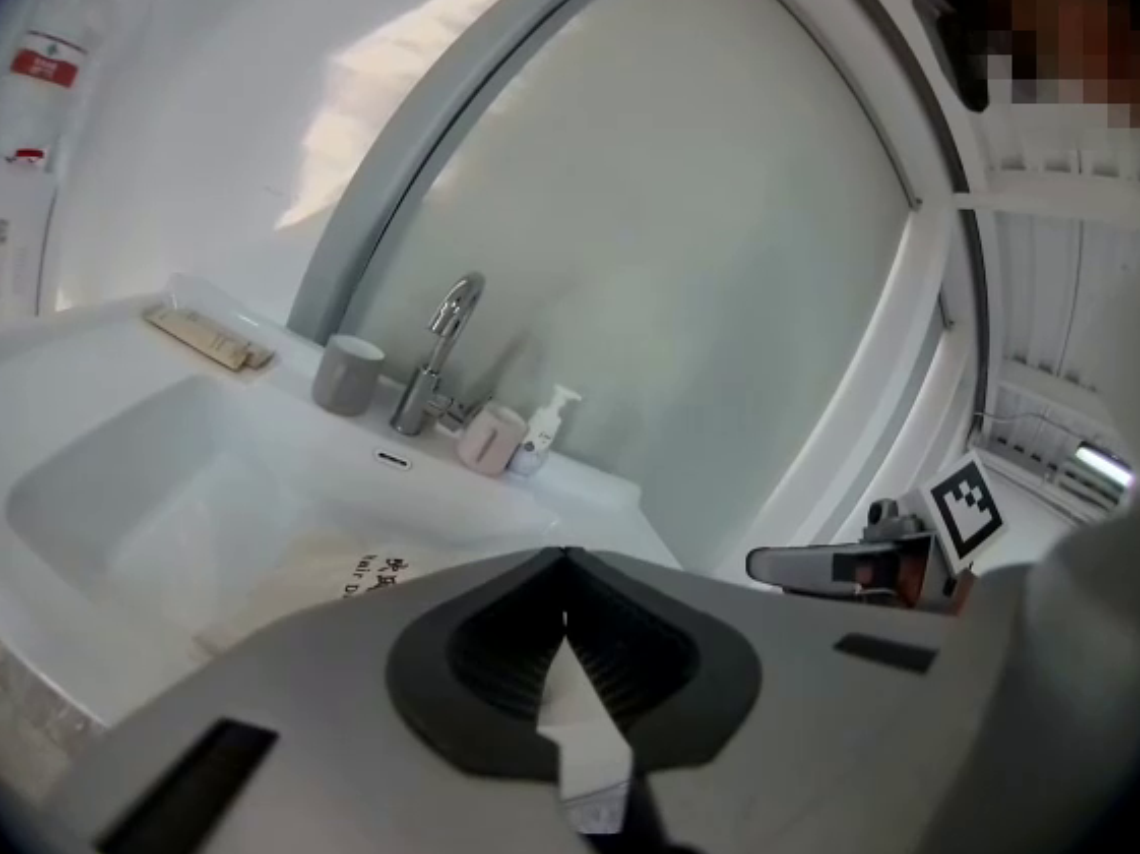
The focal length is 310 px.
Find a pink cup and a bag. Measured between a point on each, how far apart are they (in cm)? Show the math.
Pink cup: pixel (492, 440), depth: about 44.1 cm
Bag: pixel (372, 574), depth: about 28.2 cm
Gap across the image: about 17.3 cm
Depth gap = 44.1 - 28.2 = 15.9 cm
Total distance = sqrt(gap across the image^2 + depth gap^2) = sqrt(17.3^2 + 15.9^2) = 23.5 cm
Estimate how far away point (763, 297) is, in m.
0.770
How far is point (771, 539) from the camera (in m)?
1.024
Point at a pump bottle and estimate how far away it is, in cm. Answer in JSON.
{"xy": [549, 421], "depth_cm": 50.5}
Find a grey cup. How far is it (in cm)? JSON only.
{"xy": [348, 373], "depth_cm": 35.4}
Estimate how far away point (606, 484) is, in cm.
65.3
